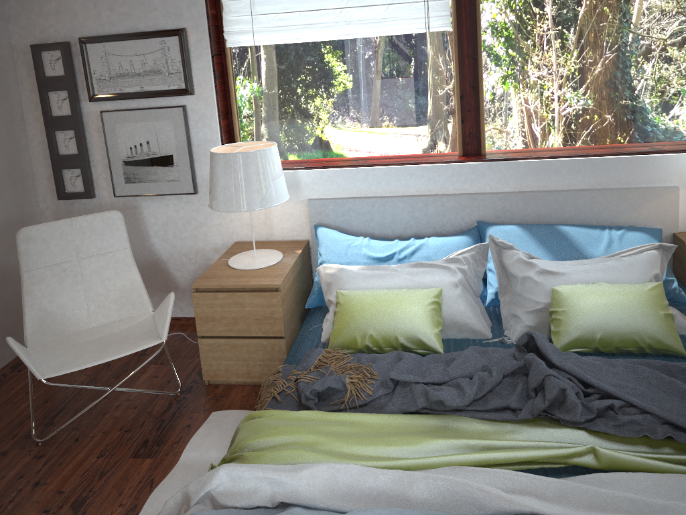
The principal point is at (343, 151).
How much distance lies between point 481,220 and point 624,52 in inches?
43.9

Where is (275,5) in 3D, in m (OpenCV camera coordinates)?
(-0.36, -0.79, 3.17)

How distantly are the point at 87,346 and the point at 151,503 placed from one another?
89 cm

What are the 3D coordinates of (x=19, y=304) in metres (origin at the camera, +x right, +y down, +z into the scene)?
(-1.82, 0.86, 3.29)

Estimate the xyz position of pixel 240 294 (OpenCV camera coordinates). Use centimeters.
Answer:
(-47, 66, 268)

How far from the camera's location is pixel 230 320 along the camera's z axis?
271 cm

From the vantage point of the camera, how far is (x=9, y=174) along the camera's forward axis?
129 inches

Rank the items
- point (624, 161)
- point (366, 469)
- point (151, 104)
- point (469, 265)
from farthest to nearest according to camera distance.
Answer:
point (151, 104) → point (624, 161) → point (469, 265) → point (366, 469)

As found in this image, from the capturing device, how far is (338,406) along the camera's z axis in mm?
1990

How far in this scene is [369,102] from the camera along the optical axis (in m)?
3.21

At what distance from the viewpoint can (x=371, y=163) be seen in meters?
3.16

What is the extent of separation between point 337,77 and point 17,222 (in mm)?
1985

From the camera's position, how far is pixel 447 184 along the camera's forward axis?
3077mm

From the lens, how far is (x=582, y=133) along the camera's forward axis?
3059 mm

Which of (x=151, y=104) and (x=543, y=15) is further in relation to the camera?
(x=151, y=104)

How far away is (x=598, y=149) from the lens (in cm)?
305

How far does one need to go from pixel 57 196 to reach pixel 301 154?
1457 mm

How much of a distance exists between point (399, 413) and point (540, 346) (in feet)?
1.70

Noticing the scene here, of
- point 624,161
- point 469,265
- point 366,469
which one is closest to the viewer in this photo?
point 366,469

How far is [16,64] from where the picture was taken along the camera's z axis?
3349mm

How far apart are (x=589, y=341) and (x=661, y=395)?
485 mm

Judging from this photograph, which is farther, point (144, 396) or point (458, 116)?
point (458, 116)

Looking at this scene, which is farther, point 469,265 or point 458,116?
point 458,116
